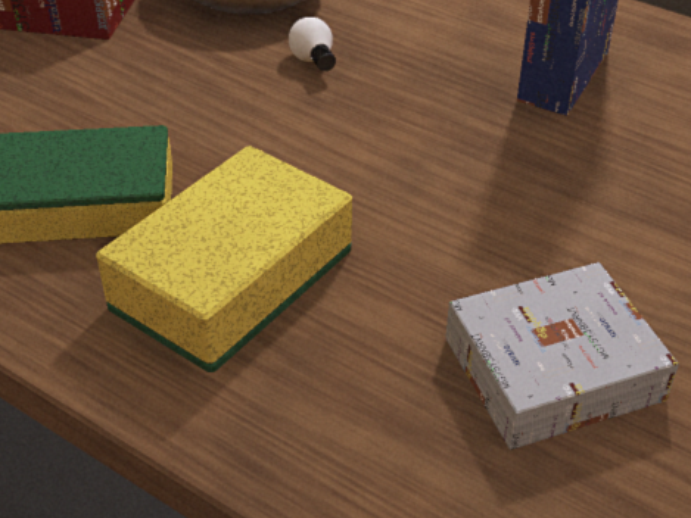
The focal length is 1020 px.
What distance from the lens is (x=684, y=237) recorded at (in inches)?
22.64

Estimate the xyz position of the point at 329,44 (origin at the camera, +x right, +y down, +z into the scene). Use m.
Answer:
(-0.011, -0.145, 0.691)

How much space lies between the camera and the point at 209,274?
495 millimetres

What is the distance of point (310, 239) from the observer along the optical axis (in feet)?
1.712

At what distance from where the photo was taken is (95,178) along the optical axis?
565mm

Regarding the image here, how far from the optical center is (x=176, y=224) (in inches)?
20.54

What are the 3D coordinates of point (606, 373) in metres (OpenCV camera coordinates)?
(0.119, 0.052, 0.465)

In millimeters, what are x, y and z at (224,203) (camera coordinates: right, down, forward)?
(-62, -29, 534)

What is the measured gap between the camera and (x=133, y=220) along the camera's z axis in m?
0.566

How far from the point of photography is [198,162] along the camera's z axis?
0.624m

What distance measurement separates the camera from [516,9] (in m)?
0.764

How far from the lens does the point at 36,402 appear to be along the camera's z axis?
19.81 inches
